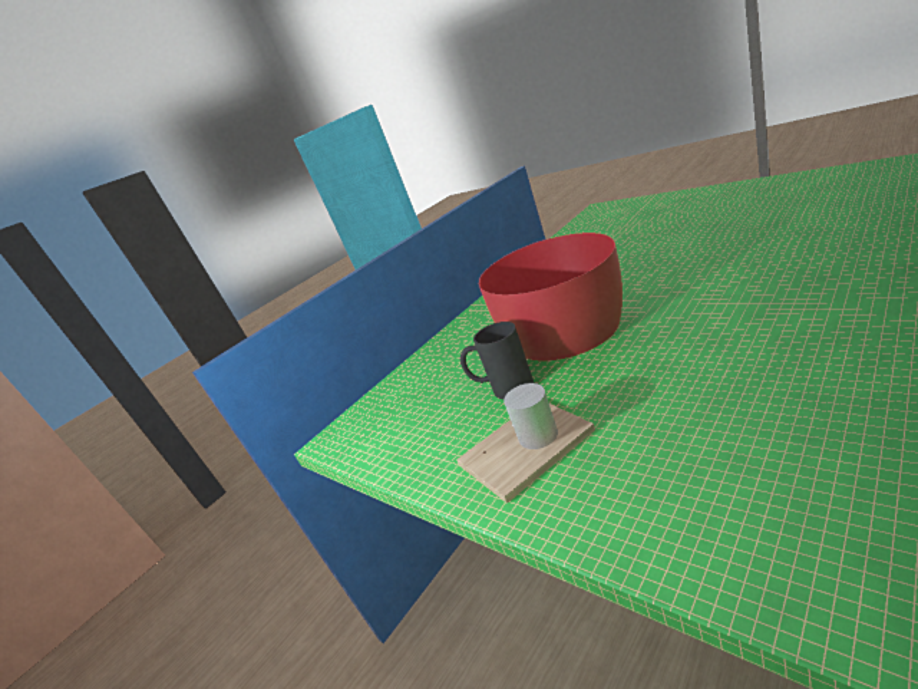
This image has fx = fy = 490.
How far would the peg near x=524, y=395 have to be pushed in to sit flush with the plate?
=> Approx. 6.6 cm
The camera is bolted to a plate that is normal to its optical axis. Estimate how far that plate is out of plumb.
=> Approx. 25°
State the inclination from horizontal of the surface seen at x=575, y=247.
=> Approx. 89°
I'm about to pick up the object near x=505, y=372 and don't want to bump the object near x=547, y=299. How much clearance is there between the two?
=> Approx. 2.3 cm
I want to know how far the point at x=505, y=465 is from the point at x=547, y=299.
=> Approx. 26.6 cm
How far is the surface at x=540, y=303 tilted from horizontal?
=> Approx. 89°
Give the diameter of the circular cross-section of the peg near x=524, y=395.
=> Approx. 5.4 cm
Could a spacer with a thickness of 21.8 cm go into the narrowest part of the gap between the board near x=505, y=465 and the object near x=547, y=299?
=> No
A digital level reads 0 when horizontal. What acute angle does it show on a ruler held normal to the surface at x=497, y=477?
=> Approx. 89°
